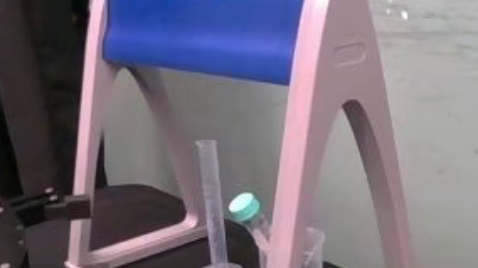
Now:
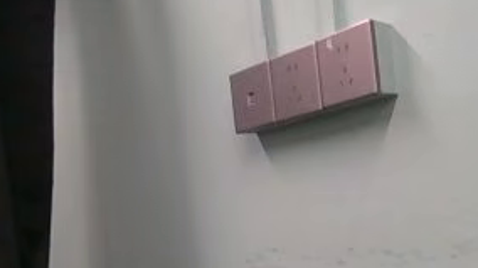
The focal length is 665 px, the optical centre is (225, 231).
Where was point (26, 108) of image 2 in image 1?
out of view
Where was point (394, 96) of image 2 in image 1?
out of view
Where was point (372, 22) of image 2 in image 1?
out of view
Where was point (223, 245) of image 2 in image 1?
out of view
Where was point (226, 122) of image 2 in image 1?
out of view
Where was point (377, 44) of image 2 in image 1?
out of view
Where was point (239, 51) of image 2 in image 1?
out of view
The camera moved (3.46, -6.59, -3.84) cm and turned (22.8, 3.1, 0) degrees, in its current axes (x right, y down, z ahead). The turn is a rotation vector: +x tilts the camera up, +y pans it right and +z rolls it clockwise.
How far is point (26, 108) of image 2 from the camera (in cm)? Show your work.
In image 1: out of view, so can't triangulate
Depth by eye ~ 128.4 cm
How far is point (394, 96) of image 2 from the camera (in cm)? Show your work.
In image 1: out of view, so can't triangulate
Depth by eye ~ 79.2 cm
